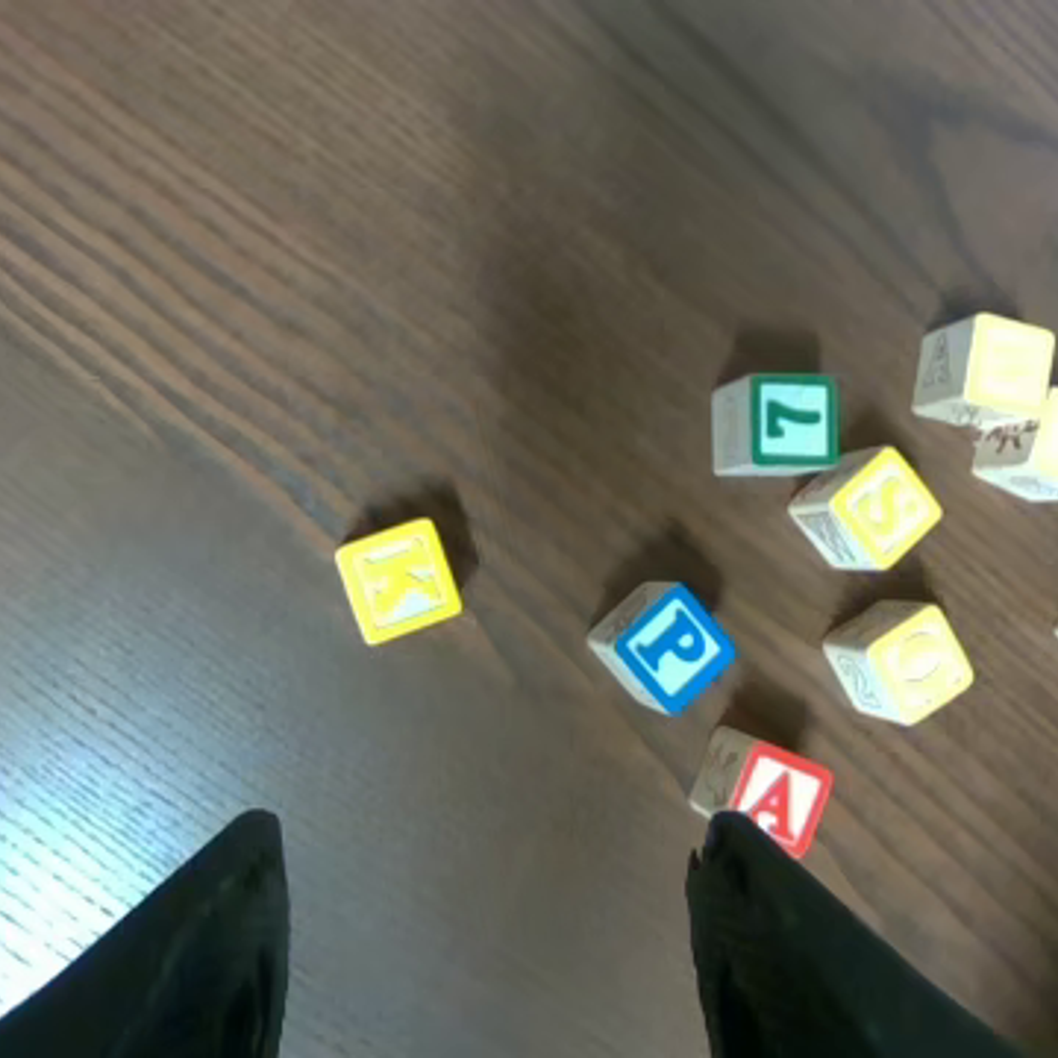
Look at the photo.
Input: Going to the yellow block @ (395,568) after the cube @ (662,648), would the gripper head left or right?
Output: left
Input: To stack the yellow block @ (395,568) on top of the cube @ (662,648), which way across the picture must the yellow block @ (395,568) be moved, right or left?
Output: right
